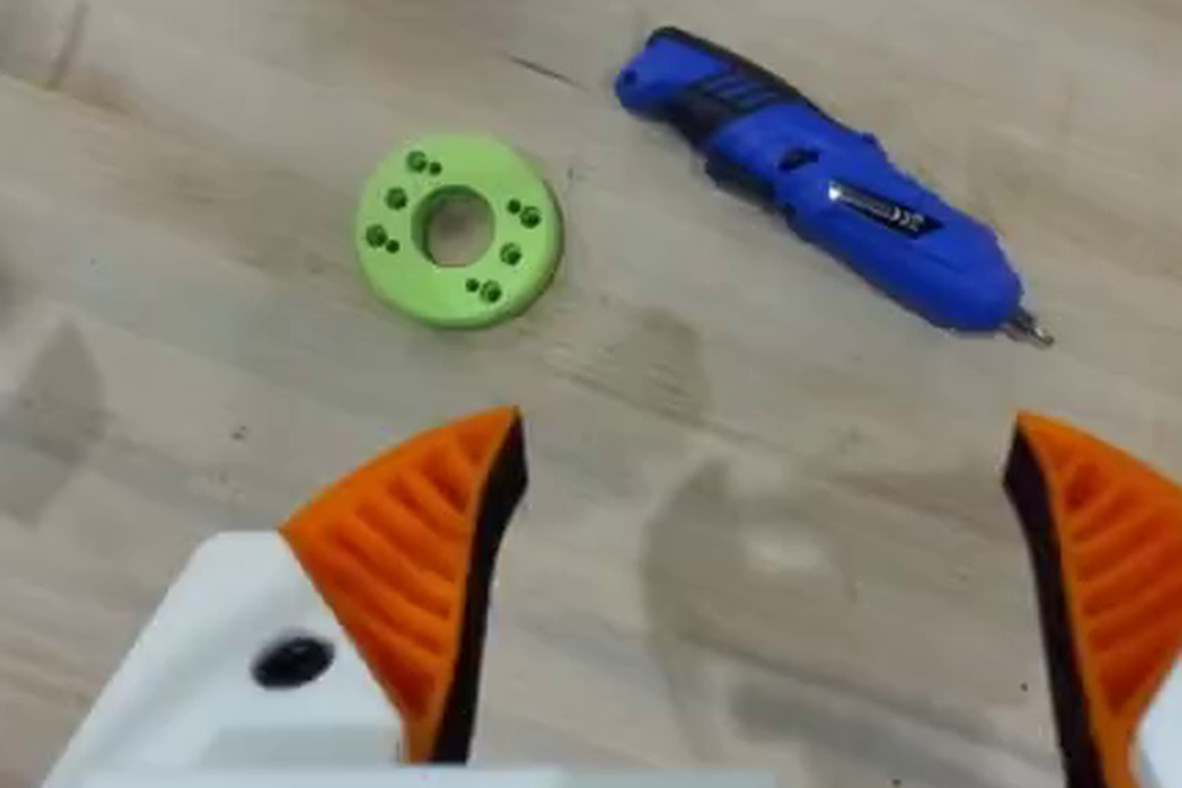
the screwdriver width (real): 5 cm.
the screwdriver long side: 22 cm.
